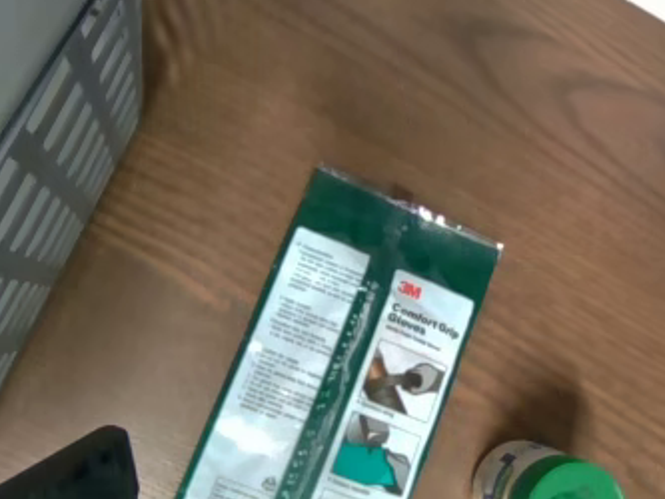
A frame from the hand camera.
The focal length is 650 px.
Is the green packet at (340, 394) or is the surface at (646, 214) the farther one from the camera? Looks like the surface at (646, 214).
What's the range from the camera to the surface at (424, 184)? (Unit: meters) About 0.451 meters from the camera.
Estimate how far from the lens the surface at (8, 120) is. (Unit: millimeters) Maybe 149 millimeters.
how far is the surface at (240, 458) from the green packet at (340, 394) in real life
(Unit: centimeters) roughly 7.0 centimeters
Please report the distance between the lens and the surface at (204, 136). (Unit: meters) I'd say 0.434 meters.
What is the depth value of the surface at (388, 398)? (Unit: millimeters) It's about 412 millimeters away.
